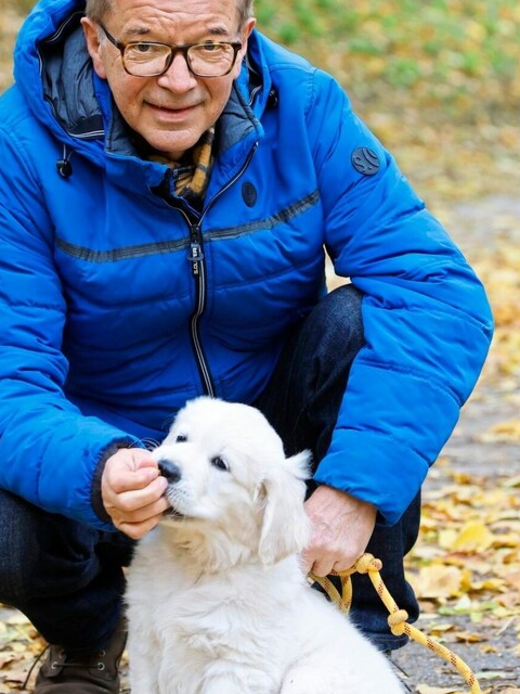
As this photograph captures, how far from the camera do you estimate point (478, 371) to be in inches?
137

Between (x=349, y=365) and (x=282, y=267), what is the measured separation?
0.30 metres

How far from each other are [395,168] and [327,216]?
0.24m

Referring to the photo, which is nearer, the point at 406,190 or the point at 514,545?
the point at 406,190

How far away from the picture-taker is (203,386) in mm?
3582

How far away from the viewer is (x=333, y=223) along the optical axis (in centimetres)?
357

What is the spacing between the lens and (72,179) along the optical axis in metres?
3.39

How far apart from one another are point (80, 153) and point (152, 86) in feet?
0.81

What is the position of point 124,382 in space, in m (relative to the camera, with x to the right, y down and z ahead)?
(-0.35, 0.09, 3.59)

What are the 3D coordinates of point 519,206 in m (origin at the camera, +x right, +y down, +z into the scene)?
(2.43, -1.31, 13.19)

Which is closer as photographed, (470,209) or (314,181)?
(314,181)

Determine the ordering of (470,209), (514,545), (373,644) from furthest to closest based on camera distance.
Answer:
(470,209), (514,545), (373,644)

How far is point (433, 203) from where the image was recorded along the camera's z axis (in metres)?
12.8

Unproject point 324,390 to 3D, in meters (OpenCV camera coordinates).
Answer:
(0.16, 0.11, 3.53)

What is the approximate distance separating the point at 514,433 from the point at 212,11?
400 centimetres

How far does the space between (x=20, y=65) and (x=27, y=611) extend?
1.37m

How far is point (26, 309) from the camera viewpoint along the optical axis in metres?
3.34

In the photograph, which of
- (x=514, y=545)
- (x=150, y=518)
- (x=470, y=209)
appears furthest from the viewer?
(x=470, y=209)

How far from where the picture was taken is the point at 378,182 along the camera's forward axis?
11.7ft

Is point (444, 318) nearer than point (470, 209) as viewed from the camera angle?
Yes

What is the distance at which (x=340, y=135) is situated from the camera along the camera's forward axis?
11.7ft

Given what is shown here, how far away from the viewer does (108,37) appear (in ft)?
10.9

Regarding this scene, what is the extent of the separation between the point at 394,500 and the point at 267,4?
41.5ft
